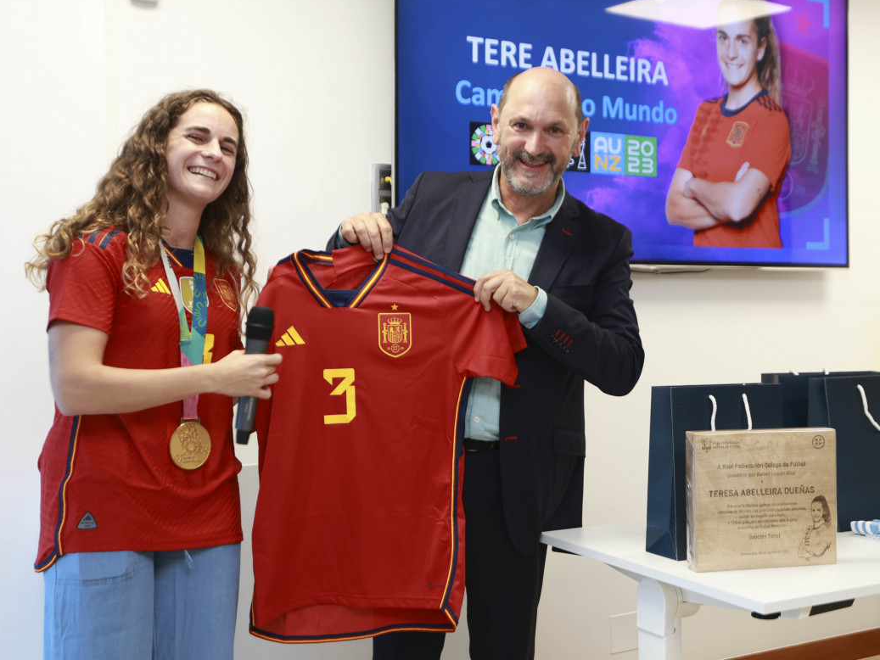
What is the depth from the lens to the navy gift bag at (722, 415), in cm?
152.4
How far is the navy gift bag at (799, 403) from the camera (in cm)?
174.5
